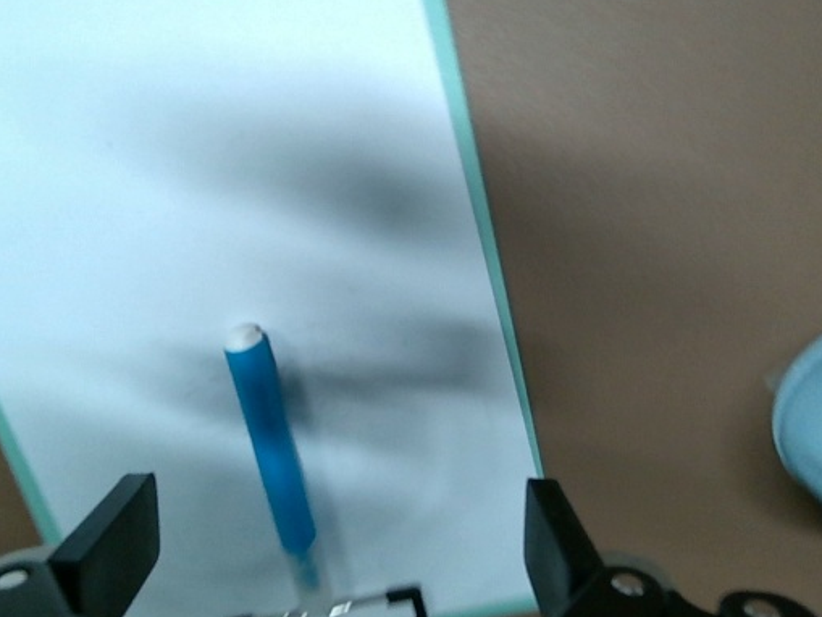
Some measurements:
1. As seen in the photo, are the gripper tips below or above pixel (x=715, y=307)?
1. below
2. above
1. below
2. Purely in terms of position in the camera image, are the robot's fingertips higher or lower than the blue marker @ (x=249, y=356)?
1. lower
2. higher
1. lower
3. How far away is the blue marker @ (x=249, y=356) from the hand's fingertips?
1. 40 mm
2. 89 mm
2. 89 mm
